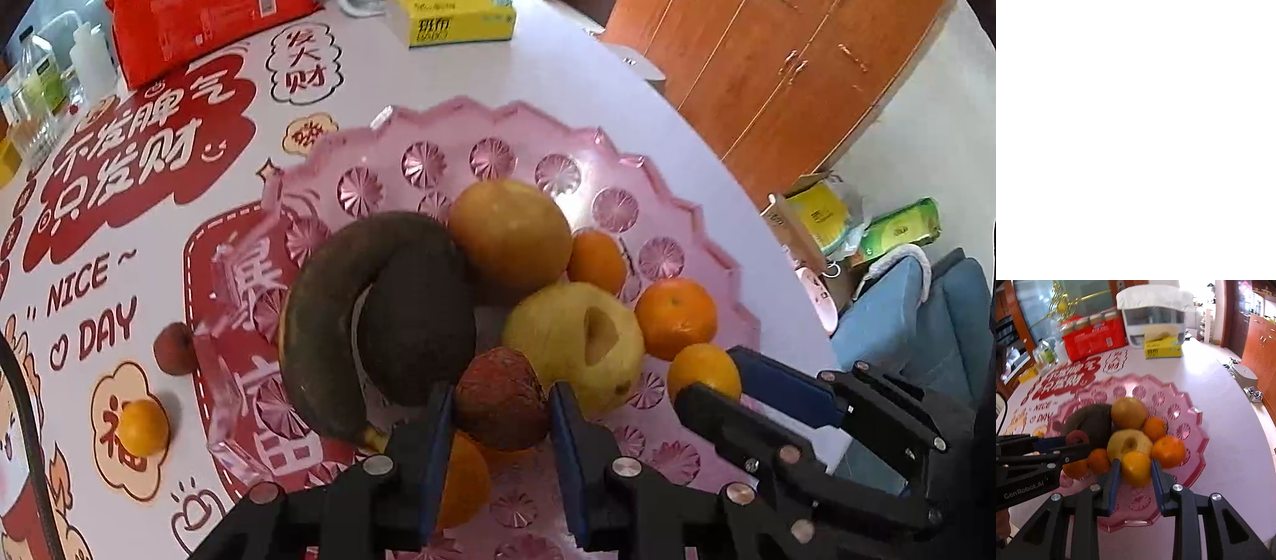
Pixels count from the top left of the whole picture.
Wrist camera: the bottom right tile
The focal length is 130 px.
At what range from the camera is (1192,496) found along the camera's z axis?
66 mm

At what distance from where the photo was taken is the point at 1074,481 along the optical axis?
0.177m

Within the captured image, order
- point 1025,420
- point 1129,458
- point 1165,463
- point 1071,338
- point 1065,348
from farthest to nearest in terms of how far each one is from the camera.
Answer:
point 1065,348
point 1071,338
point 1025,420
point 1165,463
point 1129,458

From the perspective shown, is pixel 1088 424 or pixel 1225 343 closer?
pixel 1088 424

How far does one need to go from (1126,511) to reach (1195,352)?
57.9 cm

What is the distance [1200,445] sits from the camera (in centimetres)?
15.5

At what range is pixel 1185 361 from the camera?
41.4 centimetres

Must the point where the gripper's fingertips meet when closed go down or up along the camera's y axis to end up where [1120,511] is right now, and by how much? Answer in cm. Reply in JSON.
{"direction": "down", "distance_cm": 6.7}

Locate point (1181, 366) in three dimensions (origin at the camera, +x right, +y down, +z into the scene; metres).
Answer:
(0.152, -0.182, 0.395)

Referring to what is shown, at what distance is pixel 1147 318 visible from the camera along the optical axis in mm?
412

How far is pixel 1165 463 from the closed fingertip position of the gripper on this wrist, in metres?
0.046

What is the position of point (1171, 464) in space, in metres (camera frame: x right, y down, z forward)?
(0.043, 0.054, 0.151)

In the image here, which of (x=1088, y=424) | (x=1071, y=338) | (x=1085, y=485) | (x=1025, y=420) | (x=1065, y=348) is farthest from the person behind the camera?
(x=1065, y=348)

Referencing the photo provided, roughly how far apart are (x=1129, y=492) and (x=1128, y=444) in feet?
0.229

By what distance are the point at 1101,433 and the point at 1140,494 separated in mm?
113

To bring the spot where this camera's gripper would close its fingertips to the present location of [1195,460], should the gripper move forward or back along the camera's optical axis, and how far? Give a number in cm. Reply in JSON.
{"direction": "forward", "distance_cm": 2.0}

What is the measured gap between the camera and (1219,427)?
0.239 metres

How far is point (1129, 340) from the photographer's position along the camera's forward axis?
0.498 m

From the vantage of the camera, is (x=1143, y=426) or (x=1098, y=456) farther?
(x=1143, y=426)

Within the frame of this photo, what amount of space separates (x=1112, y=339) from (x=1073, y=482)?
0.589 meters

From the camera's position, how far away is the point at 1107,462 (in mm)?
186

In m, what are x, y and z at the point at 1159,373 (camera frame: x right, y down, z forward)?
(0.072, -0.144, 0.381)

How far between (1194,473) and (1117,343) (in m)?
0.613

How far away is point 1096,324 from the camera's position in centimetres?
45.5

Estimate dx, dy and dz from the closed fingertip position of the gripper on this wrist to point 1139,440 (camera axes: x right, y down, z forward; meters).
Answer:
(0.005, -0.016, 0.053)

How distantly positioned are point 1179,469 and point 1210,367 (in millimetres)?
391

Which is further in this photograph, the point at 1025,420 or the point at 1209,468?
the point at 1025,420
